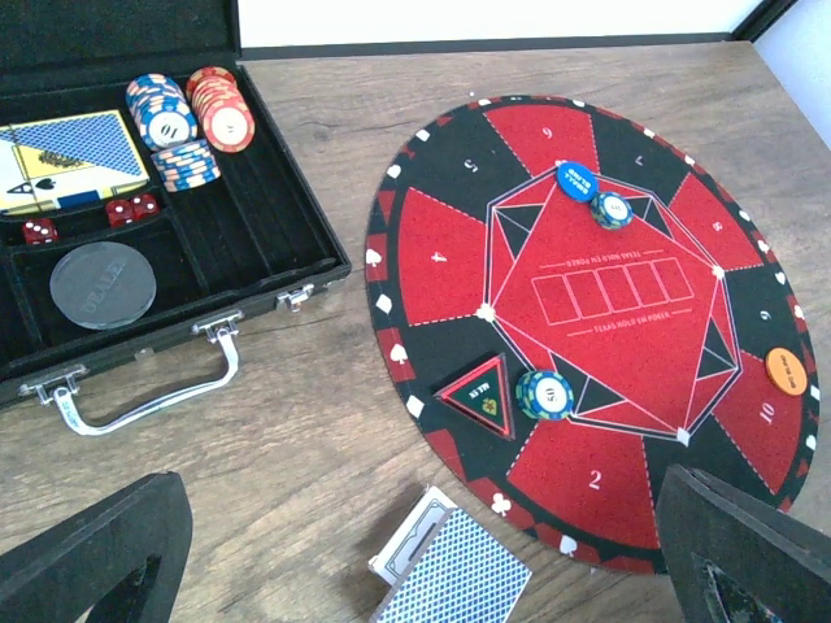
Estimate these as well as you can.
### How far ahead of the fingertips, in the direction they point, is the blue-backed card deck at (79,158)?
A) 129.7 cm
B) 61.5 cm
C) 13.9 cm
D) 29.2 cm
D

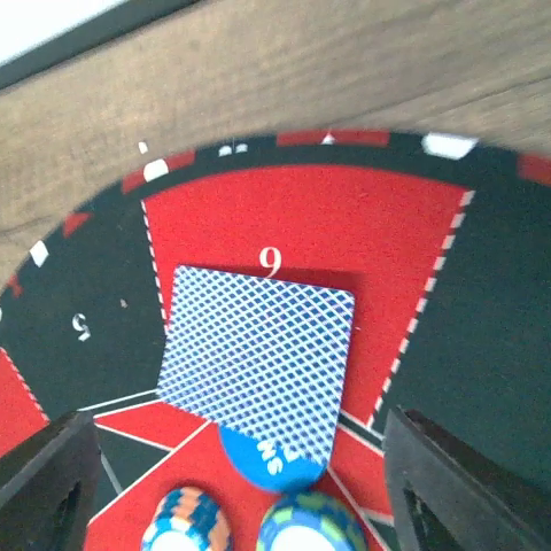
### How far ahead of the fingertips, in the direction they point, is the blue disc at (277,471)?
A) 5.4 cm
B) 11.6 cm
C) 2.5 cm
A

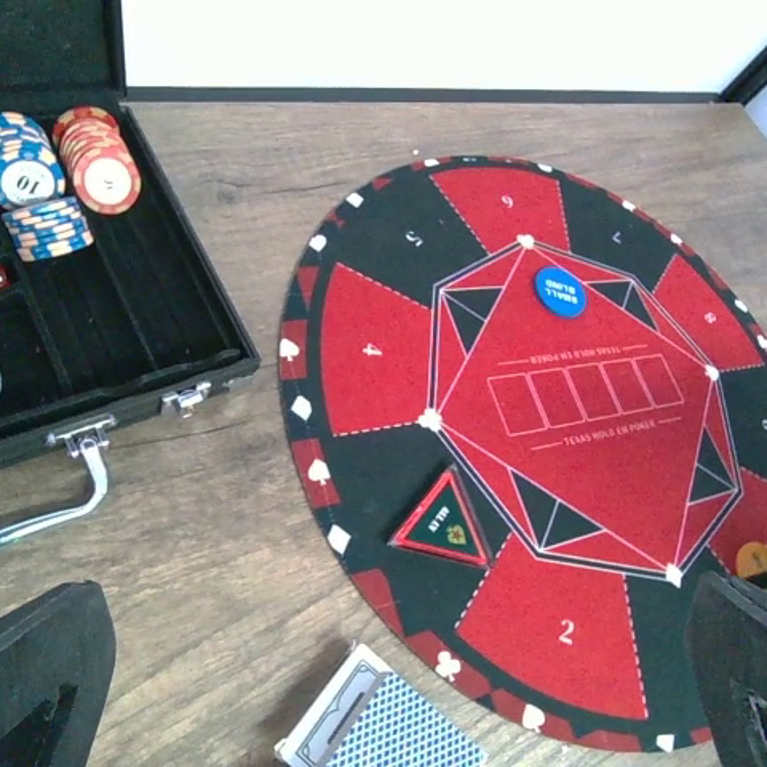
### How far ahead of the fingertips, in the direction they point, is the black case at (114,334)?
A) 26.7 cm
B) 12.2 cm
A

